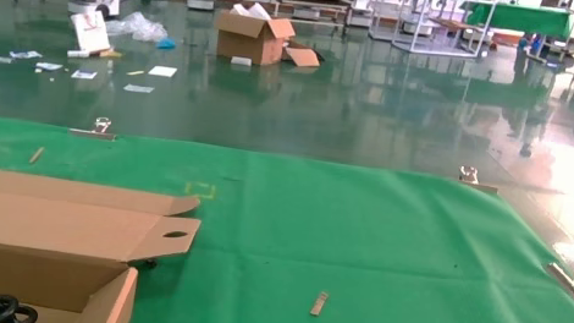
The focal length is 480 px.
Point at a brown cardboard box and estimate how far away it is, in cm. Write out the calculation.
Pixel: (252, 38)
Opposite edges: (219, 35), (283, 43)
Span in pixels = √((283 − 219)² + (43 − 35)²) = 64 px
Real span ≈ 57.0 cm
Depth = focal length × real span ÷ span in pixels = 480 × 57.0 ÷ 64 = 427.5 cm
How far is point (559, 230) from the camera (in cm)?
224.5
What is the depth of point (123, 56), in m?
3.941
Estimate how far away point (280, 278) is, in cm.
47.9
